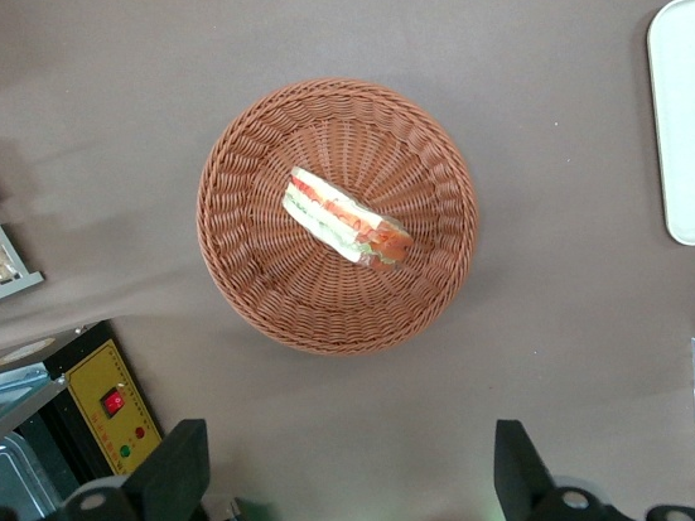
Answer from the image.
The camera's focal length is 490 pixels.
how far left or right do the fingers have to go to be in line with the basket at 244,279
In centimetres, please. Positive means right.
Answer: -15.1
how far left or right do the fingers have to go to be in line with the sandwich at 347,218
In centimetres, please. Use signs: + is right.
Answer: -2.7
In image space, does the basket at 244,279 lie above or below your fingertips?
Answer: above
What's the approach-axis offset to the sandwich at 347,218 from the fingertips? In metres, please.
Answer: 0.305
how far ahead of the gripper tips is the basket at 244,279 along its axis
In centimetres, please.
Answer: 38.8
